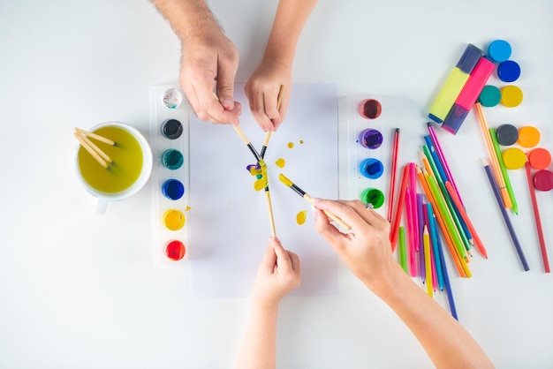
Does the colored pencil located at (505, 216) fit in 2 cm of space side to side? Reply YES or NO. YES
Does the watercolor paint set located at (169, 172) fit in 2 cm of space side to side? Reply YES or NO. NO
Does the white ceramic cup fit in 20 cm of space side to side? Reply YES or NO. YES
